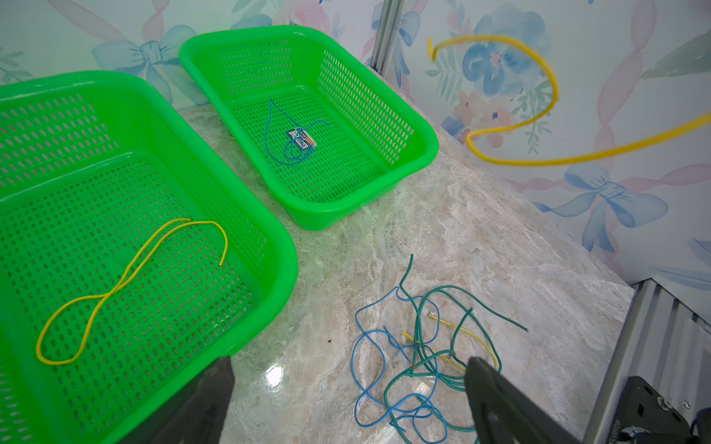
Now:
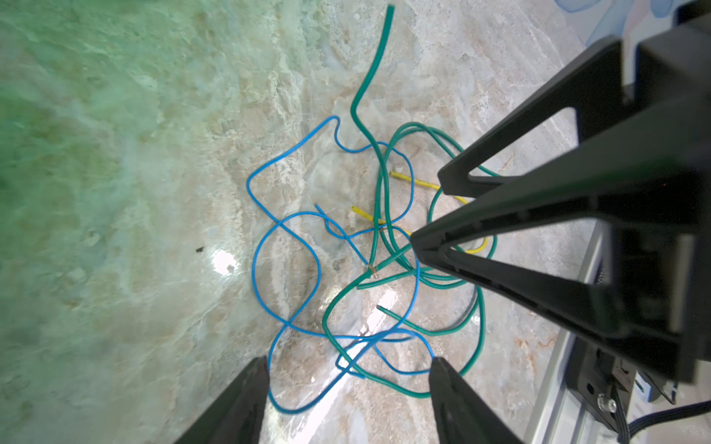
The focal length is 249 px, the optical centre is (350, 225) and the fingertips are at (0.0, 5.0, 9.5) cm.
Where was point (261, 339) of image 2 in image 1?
[351, 397]
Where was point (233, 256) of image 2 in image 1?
[343, 348]
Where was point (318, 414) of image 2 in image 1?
out of view
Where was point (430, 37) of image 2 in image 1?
[453, 240]
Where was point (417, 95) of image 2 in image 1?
[445, 271]
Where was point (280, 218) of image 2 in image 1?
[366, 331]
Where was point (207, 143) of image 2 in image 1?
[338, 290]
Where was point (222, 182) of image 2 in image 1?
[342, 309]
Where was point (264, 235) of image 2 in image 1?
[358, 339]
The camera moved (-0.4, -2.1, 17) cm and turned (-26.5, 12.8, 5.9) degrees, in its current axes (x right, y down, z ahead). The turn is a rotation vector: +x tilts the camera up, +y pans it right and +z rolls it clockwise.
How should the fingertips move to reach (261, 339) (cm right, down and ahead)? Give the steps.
In image 1: (351, 397)
Lens distortion: small, but non-square pixels can throw off triangulation
Estimated depth: about 14.0 cm
Right of the camera: about -5.0 cm
Down from the camera: about 6.0 cm
From the fingertips = (right, down, depth) - fingertips = (-5.0, 6.0, 14.0) - (0.0, 5.0, 9.5) = (-5.0, 1.0, 4.5) cm
Is that point where the fingertips would close? no
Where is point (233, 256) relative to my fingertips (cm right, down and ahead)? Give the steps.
In image 1: (343, 348)
Lens distortion: small
With the camera's turn undone = (343, 348) rotated by (26.5, -12.8, -5.9) degrees = (295, 228)
Parallax in x = 295 - 233 = 62 px
Pixels from centre = 295 - 350 = -55 px
Depth = (focal length * move right - pixels from centre * move ahead) / parallax = (249 * (-0.4) - (-55) * 17) / 62 = (-99.6 - (-935)) / 62 = 835.4 / 62 = 13.5 cm
Right of the camera = (x - centre x) * depth / focal length = (233 - 350) * 13.5 / 249 = -6.3 cm
Down from the camera = (y - centre y) * depth / focal length = (256 - 225) * 13.5 / 249 = 1.7 cm
From the fingertips = (right, down, depth) - fingertips = (-6.3, 1.7, 13.5) - (0.0, 5.0, 9.5) = (-6.3, -3.3, 4.0) cm
Is that point where the fingertips would close? no
